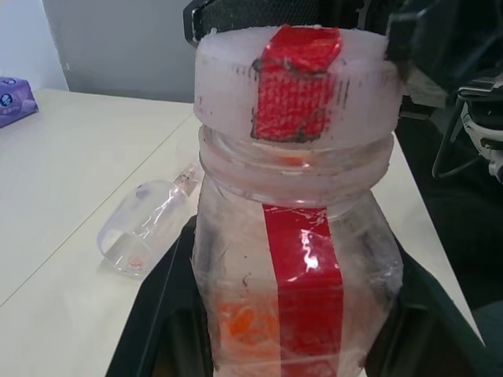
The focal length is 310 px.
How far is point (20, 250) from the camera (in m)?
0.307
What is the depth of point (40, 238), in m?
0.321
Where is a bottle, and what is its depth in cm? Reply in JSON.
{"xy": [317, 236], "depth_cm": 5.9}
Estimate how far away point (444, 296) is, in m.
0.061
